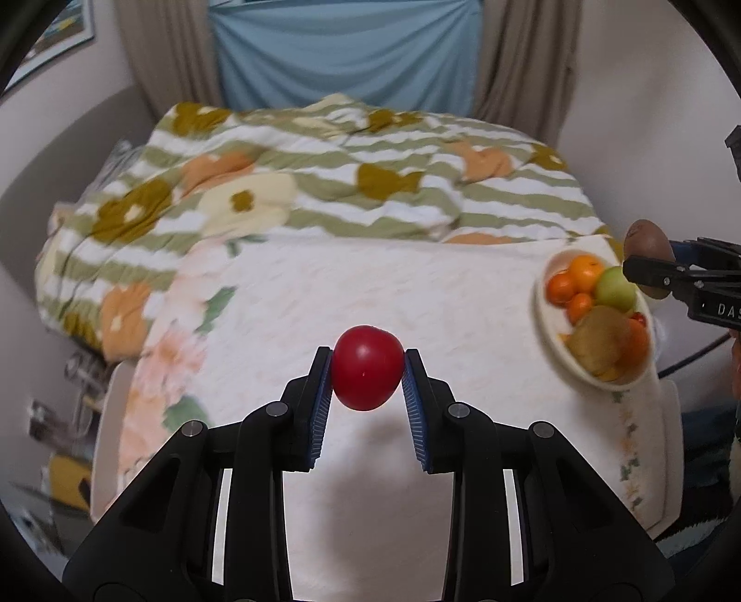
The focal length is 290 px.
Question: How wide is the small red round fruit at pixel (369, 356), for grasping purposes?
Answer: Just about 2.8cm.

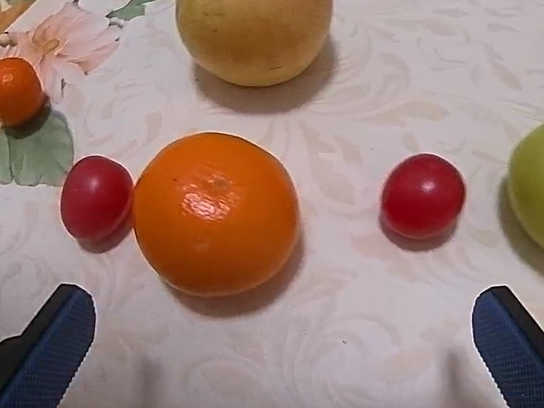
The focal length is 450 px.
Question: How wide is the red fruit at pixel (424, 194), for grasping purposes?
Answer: Just about 3.0cm.

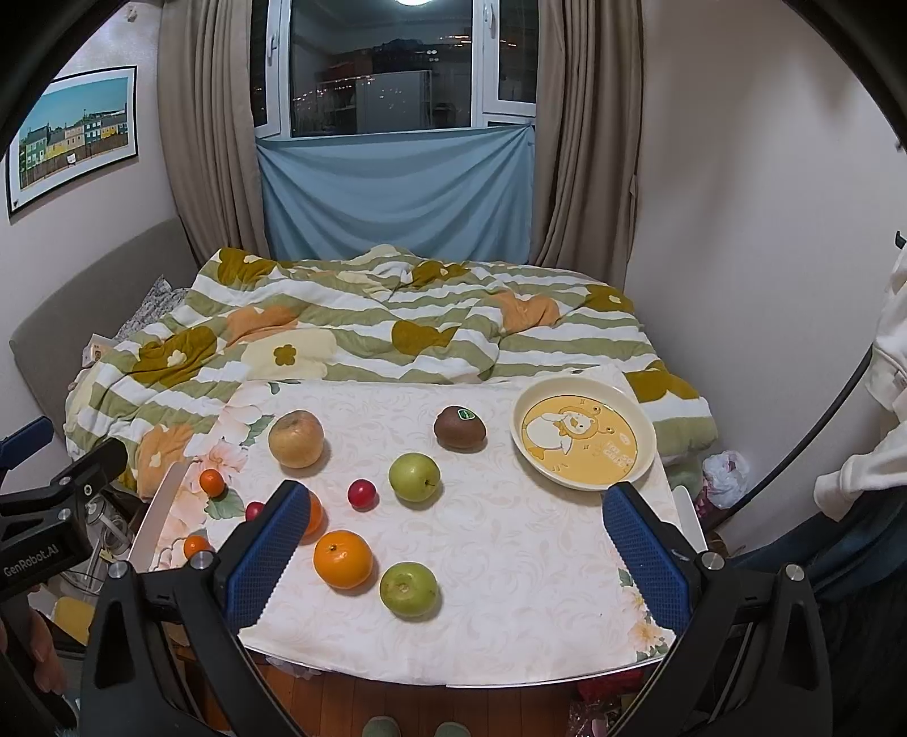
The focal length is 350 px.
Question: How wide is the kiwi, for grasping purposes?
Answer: Just about 6.4cm.

